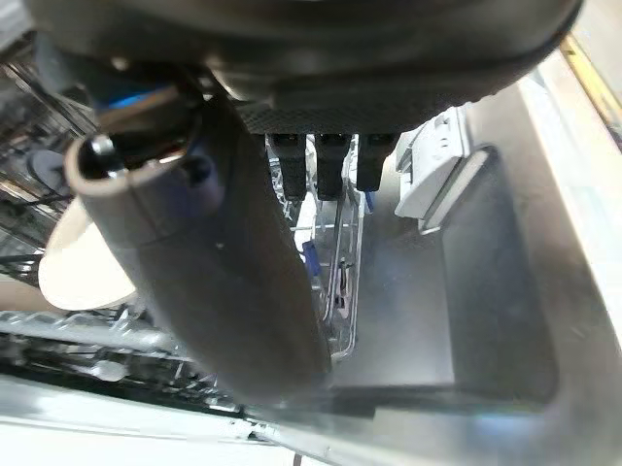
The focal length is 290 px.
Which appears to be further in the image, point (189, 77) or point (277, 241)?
point (277, 241)

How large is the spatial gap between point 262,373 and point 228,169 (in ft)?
0.196

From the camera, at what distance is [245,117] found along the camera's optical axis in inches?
2.59

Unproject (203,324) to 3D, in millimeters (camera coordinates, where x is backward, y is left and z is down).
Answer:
(-68, 24, 19)

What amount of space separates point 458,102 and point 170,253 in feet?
0.209

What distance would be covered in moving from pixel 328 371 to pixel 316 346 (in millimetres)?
17

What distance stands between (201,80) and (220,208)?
21 mm

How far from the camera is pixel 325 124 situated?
0.234 ft

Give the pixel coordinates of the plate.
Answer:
(79,263)

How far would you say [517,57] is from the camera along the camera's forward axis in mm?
47

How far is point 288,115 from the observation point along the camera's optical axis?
0.066m

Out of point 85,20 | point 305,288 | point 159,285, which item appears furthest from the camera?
point 305,288

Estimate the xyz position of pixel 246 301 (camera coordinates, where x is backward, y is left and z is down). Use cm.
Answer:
(-6.7, 1.4, 1.3)

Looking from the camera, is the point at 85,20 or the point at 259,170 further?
the point at 259,170

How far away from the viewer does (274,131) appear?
0.076 metres

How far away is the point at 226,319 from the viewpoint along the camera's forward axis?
68 millimetres

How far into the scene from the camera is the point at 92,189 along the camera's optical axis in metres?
0.048

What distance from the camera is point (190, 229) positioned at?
0.052 m
